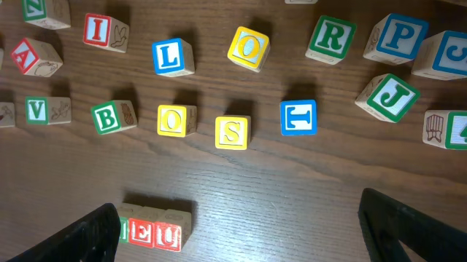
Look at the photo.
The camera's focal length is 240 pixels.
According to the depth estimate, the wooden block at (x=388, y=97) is 19.1 centimetres from the camera.
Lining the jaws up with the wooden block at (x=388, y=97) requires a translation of 12.7 centimetres right and 1.6 centimetres up.
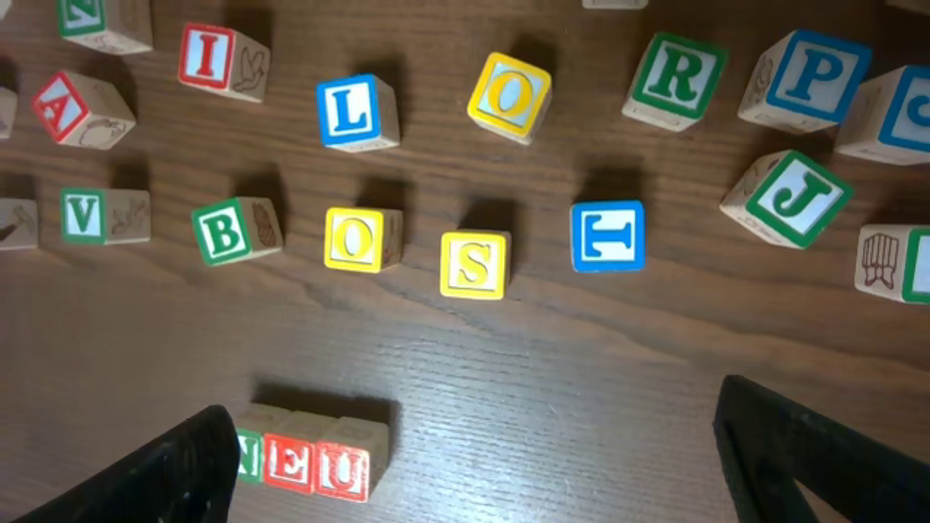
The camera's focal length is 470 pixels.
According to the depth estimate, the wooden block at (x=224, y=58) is 23.3 centimetres from the camera.
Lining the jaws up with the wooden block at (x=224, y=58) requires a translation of 11.9 centimetres left and 6.5 centimetres up.
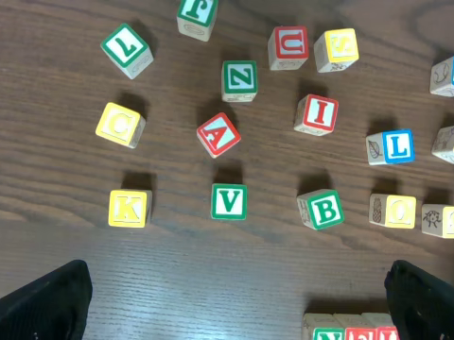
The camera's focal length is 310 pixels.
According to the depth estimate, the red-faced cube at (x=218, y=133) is 26.8 centimetres from the camera.
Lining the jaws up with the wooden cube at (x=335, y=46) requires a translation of 9.2 centimetres right and 5.1 centimetres up.
